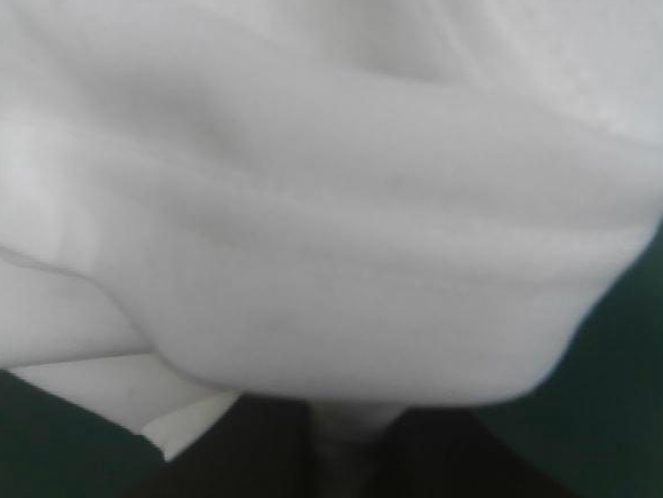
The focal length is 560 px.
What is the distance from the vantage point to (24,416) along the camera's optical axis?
0.167 metres

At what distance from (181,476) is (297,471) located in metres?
0.021

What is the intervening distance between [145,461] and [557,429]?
0.103m

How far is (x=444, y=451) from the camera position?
0.245ft

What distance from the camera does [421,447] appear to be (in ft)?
0.251

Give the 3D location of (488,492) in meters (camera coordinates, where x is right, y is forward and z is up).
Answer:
(0.018, 0.065, -0.027)

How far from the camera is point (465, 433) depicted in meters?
0.080

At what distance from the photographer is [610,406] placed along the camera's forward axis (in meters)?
0.111

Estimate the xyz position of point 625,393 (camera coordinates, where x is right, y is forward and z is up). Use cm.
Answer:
(5.6, 11.0, -2.7)

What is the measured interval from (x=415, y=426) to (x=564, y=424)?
4.9 cm

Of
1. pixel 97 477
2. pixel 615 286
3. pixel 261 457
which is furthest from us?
pixel 97 477

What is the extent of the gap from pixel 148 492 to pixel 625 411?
89mm

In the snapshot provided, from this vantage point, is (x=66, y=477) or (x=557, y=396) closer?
(x=557, y=396)

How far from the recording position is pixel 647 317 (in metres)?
0.106

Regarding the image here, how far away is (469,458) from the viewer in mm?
73

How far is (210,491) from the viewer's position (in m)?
0.065

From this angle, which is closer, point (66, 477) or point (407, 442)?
point (407, 442)

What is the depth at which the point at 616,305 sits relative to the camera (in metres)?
0.107

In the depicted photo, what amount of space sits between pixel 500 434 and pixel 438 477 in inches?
2.29

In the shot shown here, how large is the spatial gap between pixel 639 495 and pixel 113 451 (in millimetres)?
126

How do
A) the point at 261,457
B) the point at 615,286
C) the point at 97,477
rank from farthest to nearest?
the point at 97,477 > the point at 615,286 > the point at 261,457

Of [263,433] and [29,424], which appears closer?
[263,433]

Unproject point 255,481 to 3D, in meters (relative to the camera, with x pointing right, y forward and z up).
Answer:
(-0.009, 0.067, -0.027)
